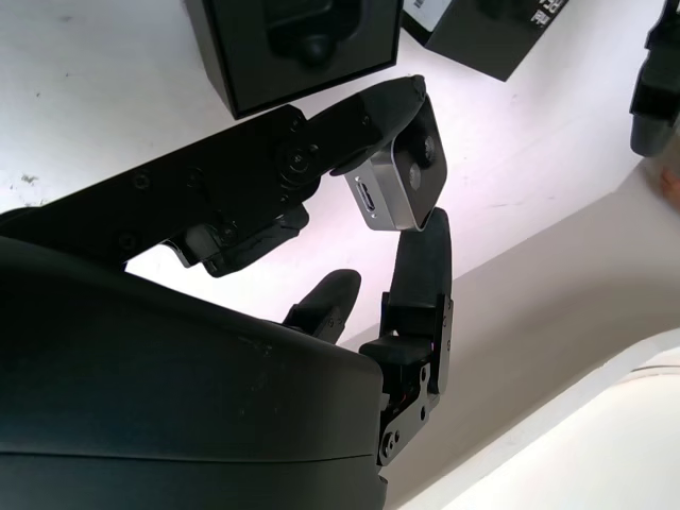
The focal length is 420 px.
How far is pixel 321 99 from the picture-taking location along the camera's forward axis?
253 mm

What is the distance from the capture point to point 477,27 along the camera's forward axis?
0.221m

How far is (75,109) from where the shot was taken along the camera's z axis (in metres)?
0.186

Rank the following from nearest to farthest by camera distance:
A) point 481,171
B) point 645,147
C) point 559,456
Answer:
point 645,147 → point 481,171 → point 559,456

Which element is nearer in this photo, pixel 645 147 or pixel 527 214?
pixel 645 147

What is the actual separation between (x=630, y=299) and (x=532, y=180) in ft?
1.859

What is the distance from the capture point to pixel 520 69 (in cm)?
34.4

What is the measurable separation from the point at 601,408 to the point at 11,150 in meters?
0.813

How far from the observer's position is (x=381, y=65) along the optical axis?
0.206 m

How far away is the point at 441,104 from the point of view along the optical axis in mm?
326

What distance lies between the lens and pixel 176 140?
0.224m

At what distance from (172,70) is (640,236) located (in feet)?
3.309

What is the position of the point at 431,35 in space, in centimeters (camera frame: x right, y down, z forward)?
(4.2, -11.2, 21.0)

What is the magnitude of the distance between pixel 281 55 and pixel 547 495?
689mm

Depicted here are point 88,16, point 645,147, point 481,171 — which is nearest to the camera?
point 88,16

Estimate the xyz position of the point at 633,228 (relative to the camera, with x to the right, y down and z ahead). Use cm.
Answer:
(61.3, -5.9, 89.3)

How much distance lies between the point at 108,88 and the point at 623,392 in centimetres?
83.3

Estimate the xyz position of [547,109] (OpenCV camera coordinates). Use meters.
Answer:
(0.204, -0.150, 0.426)

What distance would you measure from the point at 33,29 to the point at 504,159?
42.8 cm

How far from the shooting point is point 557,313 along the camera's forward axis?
911mm

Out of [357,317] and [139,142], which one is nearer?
[139,142]

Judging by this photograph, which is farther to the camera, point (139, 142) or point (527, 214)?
point (527, 214)

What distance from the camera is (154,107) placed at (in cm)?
20.4
